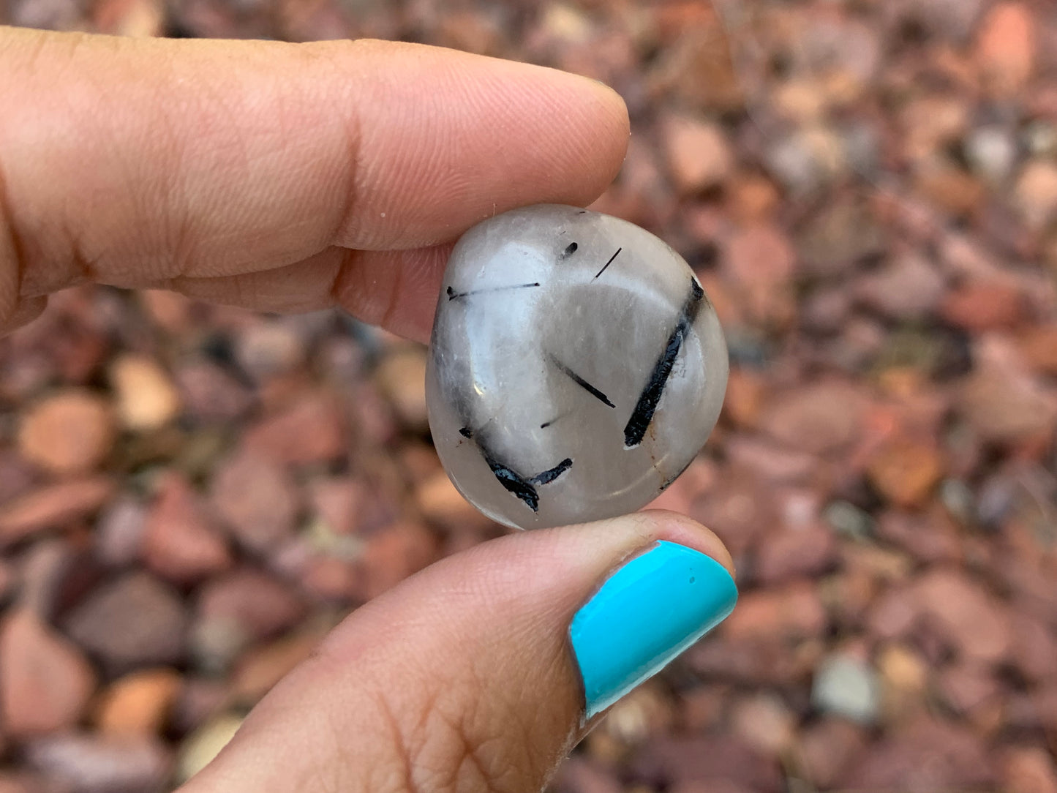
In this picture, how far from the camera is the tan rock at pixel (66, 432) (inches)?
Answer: Roughly 14.4 in
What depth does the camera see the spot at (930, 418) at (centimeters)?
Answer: Roughly 37.8 cm
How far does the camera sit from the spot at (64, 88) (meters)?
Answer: Roughly 0.260 m
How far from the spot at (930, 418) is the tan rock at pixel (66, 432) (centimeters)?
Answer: Roughly 21.6 cm
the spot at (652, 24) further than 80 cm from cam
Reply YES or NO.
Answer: NO
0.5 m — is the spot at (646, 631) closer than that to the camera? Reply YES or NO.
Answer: YES
